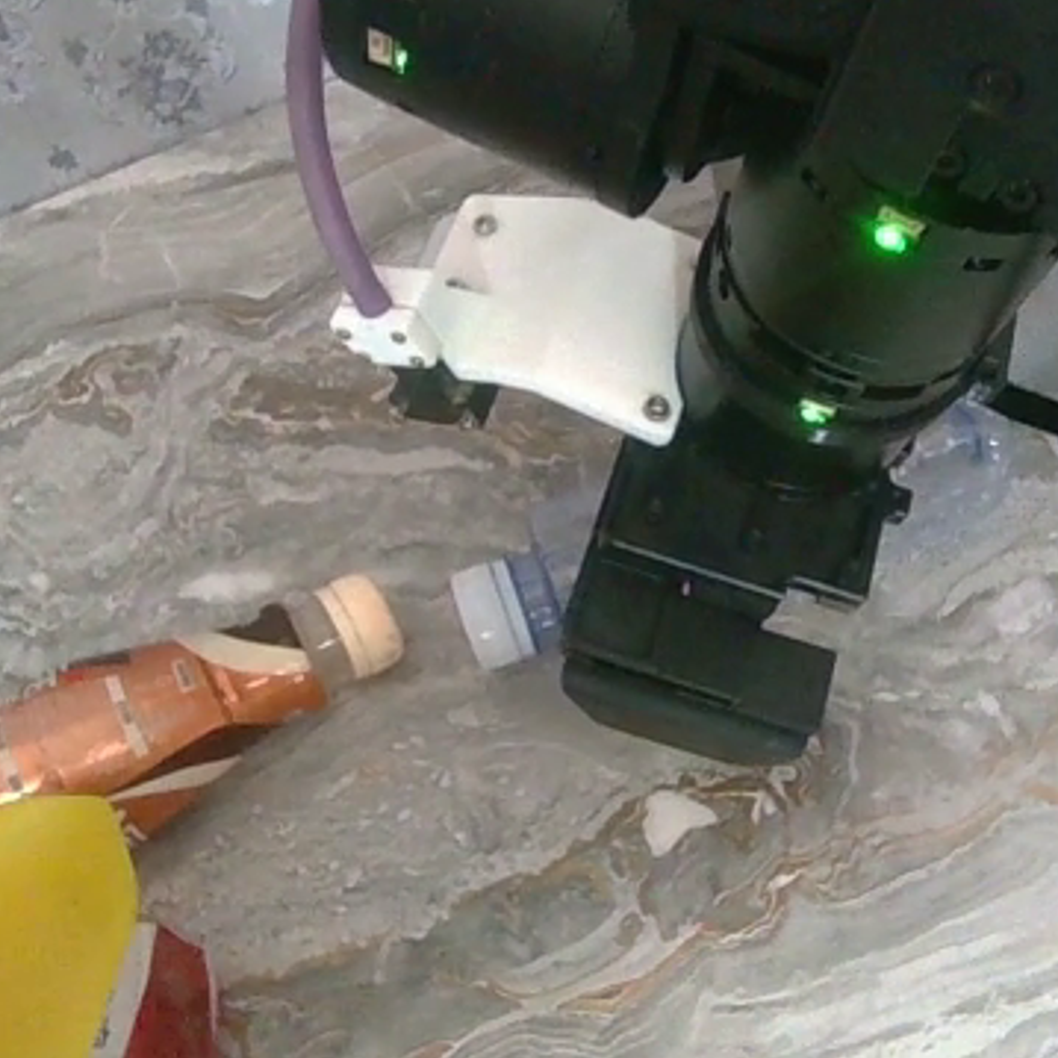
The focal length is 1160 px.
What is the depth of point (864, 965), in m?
0.319
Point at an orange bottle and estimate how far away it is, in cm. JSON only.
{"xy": [145, 723], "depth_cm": 32.6}
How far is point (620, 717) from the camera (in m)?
0.279
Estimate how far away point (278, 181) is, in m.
0.534
